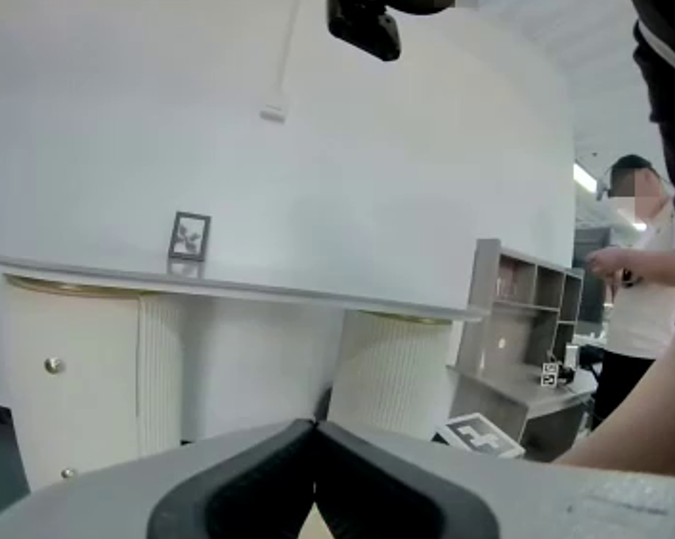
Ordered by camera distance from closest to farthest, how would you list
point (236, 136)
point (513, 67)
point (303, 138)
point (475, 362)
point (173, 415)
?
point (173, 415), point (236, 136), point (303, 138), point (475, 362), point (513, 67)

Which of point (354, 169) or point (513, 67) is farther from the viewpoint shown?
point (513, 67)

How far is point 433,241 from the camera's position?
123.0 cm

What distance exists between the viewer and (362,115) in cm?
108.9

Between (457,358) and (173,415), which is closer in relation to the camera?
(173,415)

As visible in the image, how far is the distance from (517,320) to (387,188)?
1.067 m

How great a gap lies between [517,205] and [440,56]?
871 mm

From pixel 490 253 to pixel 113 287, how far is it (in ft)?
4.560

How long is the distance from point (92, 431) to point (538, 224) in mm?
2067

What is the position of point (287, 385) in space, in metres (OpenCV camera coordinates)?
(-0.182, 0.433, 1.013)

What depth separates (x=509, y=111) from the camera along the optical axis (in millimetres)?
1429

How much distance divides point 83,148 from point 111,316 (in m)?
0.776

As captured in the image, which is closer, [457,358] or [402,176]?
[402,176]

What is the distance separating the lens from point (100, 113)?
28.98 inches

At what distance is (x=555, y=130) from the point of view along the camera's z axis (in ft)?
5.336

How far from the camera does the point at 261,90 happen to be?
940mm

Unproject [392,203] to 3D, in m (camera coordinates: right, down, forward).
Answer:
(0.225, -0.267, 1.148)

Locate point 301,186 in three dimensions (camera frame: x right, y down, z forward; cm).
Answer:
(-12.8, -30.0, 100.7)

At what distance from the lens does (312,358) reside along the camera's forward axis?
1.045 m

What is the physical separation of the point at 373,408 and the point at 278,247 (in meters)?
0.610

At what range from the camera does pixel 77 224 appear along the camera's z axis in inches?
28.81

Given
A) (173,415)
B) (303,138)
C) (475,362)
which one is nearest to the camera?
(173,415)

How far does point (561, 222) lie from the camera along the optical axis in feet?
5.387
